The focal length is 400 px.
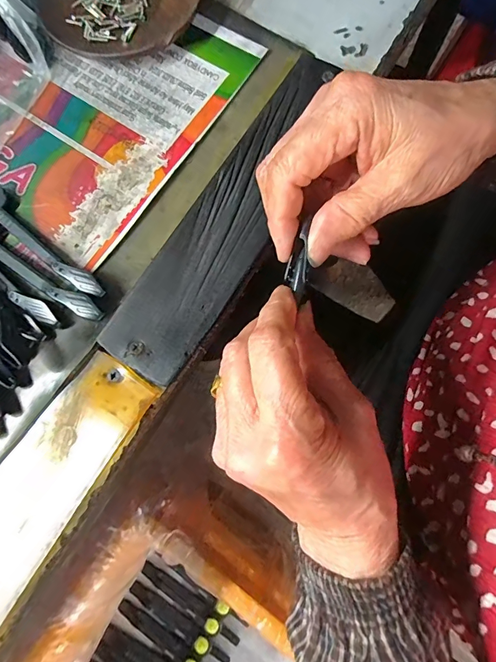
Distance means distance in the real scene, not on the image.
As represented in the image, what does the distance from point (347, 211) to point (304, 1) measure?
0.672 feet

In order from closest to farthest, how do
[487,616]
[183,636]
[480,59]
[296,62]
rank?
[487,616], [296,62], [183,636], [480,59]

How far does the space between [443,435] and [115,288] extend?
9.29 inches

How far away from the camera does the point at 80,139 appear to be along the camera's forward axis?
0.845 feet

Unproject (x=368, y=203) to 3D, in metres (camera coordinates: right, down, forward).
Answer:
(0.055, -0.058, 0.174)

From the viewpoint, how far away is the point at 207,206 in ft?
0.769

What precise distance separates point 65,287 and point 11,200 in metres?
0.076

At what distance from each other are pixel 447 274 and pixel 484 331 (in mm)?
261

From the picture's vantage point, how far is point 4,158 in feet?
0.852

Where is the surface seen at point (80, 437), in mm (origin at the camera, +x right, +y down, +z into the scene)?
(-89, 55, 224)

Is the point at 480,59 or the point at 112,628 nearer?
the point at 112,628

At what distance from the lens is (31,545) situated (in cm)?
21.6

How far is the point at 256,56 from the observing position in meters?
0.258

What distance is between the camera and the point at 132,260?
0.243 metres

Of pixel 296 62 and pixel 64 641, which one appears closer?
pixel 296 62

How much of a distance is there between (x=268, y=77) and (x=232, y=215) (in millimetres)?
108

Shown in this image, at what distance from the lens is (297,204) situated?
0.588 ft

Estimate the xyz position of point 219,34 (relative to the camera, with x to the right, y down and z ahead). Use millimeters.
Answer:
(-20, -212, 264)

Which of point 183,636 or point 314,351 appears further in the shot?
point 183,636

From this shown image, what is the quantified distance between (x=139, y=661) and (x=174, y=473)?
0.810 ft

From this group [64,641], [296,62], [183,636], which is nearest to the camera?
[296,62]

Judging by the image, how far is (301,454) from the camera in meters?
0.154

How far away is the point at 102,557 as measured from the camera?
1.161ft
